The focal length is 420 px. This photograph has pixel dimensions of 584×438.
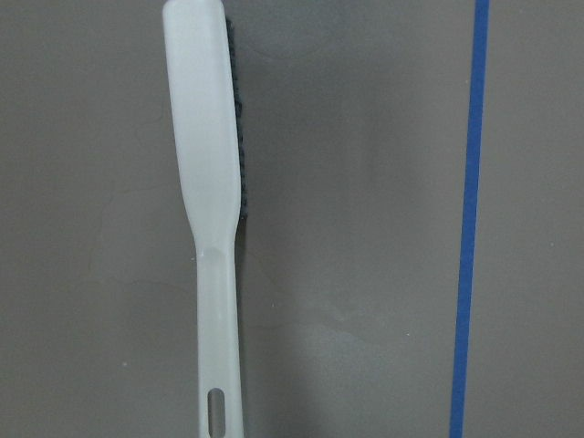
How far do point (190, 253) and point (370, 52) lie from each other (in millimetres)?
200

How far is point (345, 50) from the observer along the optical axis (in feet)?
1.003

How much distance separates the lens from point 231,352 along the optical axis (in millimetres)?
258

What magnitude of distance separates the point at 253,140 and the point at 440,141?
0.451 ft

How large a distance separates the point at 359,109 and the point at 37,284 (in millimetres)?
279

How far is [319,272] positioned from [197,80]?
0.525ft

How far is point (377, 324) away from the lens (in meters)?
0.321

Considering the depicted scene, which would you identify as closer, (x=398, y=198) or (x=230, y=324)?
(x=230, y=324)

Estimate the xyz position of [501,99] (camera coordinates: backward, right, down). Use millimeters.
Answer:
(-307, 151, -86)

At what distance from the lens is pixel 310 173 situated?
1.028 feet

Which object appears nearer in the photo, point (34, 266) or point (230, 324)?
point (230, 324)

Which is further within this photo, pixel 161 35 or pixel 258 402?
pixel 258 402

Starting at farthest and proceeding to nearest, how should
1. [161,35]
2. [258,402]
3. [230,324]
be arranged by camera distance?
[258,402] → [161,35] → [230,324]

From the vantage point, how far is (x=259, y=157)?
313 mm

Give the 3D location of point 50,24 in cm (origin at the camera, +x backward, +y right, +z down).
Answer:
(-30.8, -17.8, -14.2)

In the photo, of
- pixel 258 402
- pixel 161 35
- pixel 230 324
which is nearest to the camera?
pixel 230 324

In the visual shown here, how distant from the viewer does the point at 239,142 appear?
1.021ft

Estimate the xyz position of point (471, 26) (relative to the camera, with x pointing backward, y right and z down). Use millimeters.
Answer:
(-303, 128, -137)

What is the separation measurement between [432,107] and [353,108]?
5.8 cm

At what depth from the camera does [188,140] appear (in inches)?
10.27

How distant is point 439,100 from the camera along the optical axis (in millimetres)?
307

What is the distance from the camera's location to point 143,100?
1.022ft

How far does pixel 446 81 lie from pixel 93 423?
14.84 inches
